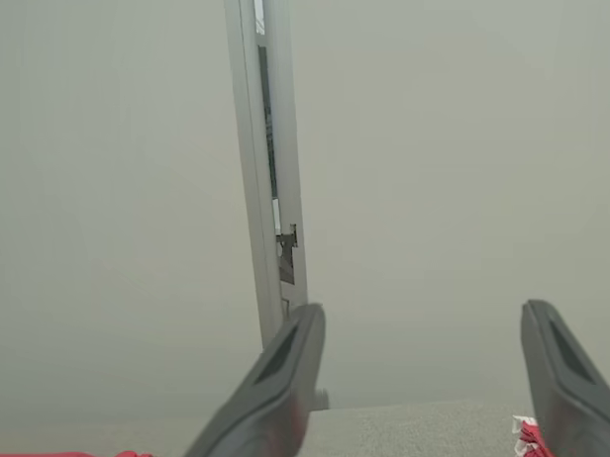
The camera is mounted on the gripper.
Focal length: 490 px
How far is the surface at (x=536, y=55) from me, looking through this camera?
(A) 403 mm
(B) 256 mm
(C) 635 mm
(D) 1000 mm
(C) 635 mm

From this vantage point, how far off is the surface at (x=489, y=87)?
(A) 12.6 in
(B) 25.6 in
(B) 25.6 in

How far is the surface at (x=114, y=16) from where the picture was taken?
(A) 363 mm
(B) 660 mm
(B) 660 mm

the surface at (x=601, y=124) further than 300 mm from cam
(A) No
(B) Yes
(B) Yes

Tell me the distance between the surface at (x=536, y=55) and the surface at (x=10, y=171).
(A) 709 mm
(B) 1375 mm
(A) 709 mm

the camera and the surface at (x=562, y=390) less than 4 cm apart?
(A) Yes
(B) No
(B) No

